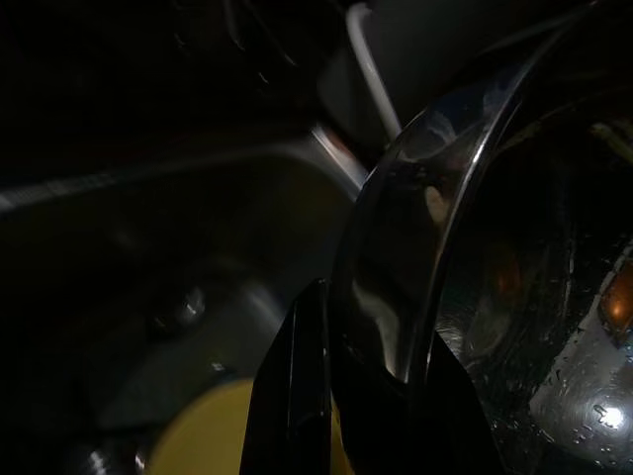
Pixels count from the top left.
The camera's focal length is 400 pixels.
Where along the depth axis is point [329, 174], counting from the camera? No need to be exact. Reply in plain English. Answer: Seen from the camera, point [329, 174] lies at a depth of 0.43 m.
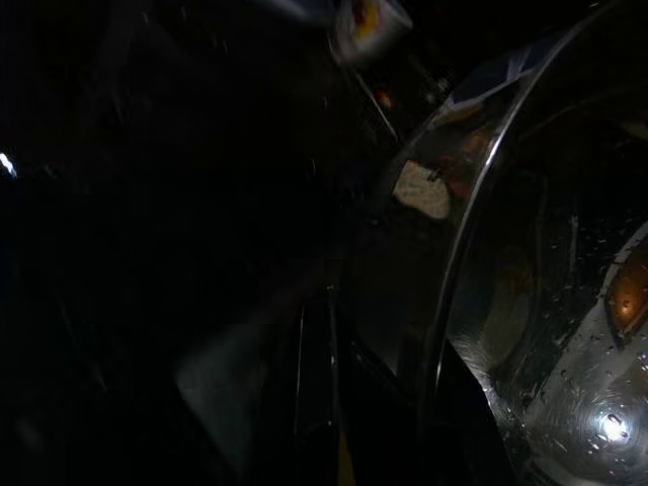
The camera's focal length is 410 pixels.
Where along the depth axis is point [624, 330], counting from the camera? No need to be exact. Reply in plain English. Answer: Seen from the camera, point [624, 330] lies at a depth of 0.16 m.
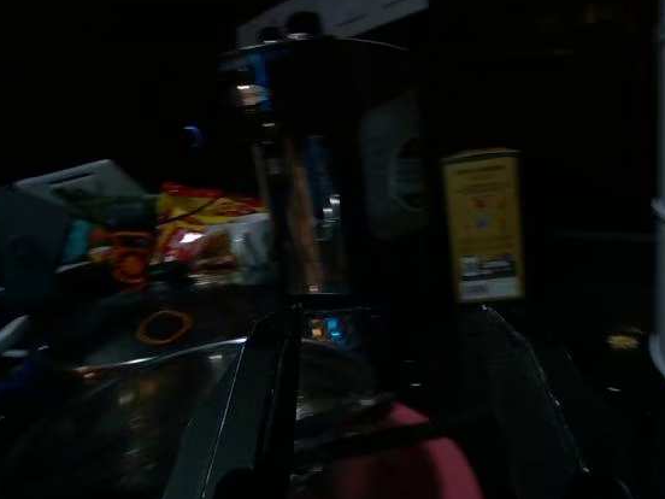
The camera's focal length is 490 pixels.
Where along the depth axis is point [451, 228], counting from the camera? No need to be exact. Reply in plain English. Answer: Seen from the camera, point [451, 228] lies at a depth of 0.45 m.
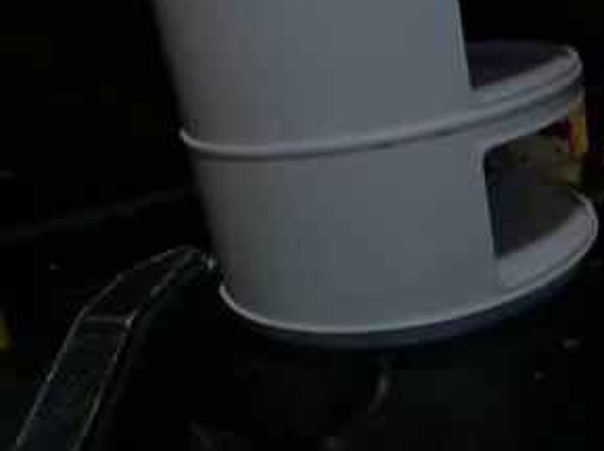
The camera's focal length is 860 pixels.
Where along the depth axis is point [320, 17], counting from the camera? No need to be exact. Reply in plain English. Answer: Seen from the camera, point [320, 17] lies at a depth of 0.40 m.
